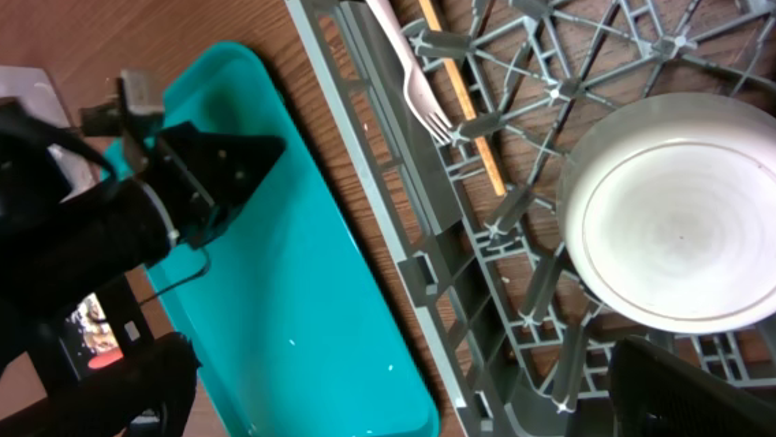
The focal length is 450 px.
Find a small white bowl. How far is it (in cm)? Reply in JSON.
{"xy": [693, 206], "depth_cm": 18.6}
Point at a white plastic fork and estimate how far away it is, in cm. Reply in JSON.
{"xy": [420, 96], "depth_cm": 30.3}
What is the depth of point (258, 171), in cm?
35.5
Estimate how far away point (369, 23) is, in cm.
28.7
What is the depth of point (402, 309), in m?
0.387
